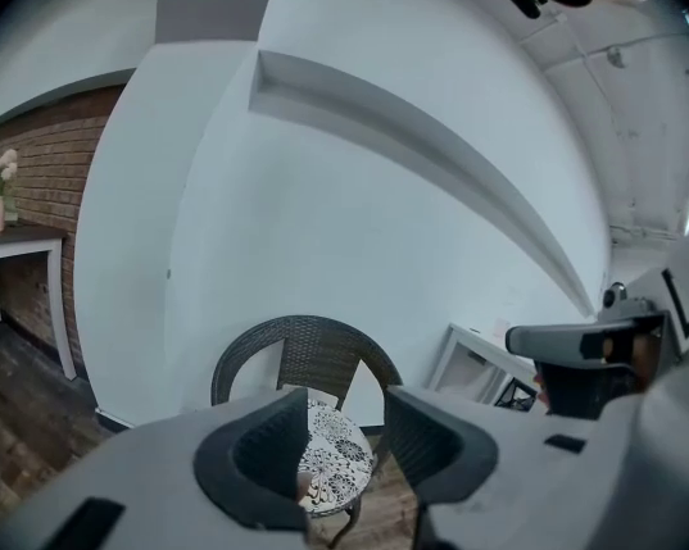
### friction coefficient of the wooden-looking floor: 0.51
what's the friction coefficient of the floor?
0.51

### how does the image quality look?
a bit soft, with strong fisheye distortion

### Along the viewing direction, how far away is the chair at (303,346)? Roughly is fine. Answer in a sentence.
The estimated depth of the chair at (303,346) from the camera is 25 inches.

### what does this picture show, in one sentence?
a gripper's view of a dark woven chair and a round floral-patterned surface in front of a plain pale wall.

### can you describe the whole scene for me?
a wide-angle view of a room with pale walls, a long recessed ledge and a dark wood-look floor. a dark woven chair stands by the wall behind a round surface with a black and white floral pattern, and there's white furniture off to the right and a brick wall with a table on the left. the gripper's grey and black jaws fill the bottom of the frame, with another piece of dark equipment on the right.

